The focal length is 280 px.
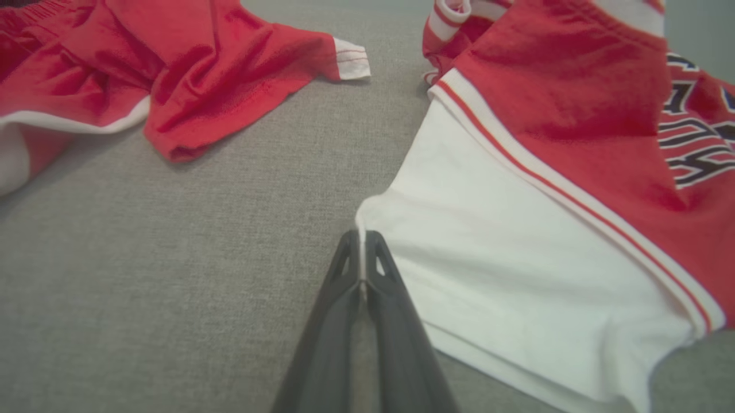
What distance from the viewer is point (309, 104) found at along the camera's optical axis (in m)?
0.169

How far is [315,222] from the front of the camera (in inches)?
4.87

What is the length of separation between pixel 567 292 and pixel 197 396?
138 millimetres

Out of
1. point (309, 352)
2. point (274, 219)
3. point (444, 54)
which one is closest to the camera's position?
point (309, 352)

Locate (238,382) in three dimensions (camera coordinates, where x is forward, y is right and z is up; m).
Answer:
(0.092, -0.043, -0.054)

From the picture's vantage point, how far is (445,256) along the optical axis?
11.0cm

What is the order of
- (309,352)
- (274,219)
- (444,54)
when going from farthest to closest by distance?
(444,54) → (274,219) → (309,352)

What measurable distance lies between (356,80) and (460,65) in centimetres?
7.0

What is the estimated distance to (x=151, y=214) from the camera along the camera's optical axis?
0.122 metres

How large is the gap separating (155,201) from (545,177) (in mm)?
184

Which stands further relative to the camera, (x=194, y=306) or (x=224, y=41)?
(x=224, y=41)

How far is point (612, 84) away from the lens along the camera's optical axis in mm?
134

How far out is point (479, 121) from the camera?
0.476ft

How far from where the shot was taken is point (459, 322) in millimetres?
103

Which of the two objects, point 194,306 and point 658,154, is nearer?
point 194,306

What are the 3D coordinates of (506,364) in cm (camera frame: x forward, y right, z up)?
(9.7, 4.9, -5.1)

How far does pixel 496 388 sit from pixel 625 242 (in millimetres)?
87

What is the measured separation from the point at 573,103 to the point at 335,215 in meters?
0.133

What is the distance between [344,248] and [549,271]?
81 millimetres

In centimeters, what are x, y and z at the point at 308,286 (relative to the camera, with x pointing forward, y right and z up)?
(10.9, -2.3, -2.6)

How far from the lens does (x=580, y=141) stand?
144mm

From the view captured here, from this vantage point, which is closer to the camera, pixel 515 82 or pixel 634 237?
pixel 634 237

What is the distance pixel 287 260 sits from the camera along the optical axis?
11.4 centimetres
